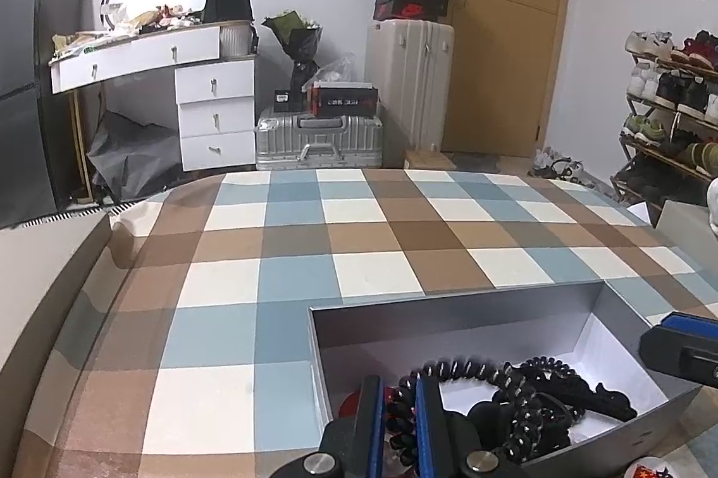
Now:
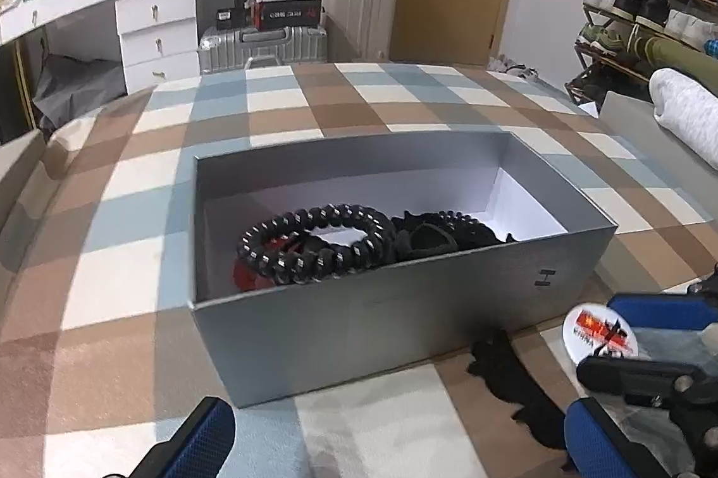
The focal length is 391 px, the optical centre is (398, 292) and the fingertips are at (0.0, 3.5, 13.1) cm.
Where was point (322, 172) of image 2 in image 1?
[430, 326]
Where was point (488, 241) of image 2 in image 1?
[584, 396]
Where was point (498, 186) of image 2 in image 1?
[588, 329]
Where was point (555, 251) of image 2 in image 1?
[656, 418]
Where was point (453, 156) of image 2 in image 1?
[549, 306]
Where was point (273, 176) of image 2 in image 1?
[384, 329]
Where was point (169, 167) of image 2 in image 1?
[250, 280]
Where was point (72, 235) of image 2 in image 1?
[146, 344]
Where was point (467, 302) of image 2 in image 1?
[579, 468]
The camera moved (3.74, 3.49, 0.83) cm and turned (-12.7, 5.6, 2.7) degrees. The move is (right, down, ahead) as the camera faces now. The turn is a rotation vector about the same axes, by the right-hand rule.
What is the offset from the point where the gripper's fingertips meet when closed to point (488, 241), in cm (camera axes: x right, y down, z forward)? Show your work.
Same point in image 1: (584, 396)
Lens distortion: too large to triangulate
Depth ~ 20.7 cm
Right of the camera ~ 4.9 cm
Down from the camera ~ -2.8 cm
From the fingertips = (right, down, depth) - fingertips = (4.9, -2.8, 20.7) - (0.0, 3.5, 13.1) = (4.9, -6.3, 7.6) cm
Would closing now pinch that exact spot? no
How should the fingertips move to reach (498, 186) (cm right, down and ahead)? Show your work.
Same point in image 1: (588, 329)
Lens distortion: too large to triangulate
Depth ~ 24.2 cm
Right of the camera ~ 6.5 cm
Down from the camera ~ -6.9 cm
From the fingertips = (right, down, depth) - fingertips = (6.5, -6.9, 24.2) - (0.0, 3.5, 13.1) = (6.5, -10.4, 11.1) cm
Would closing now pinch that exact spot? no
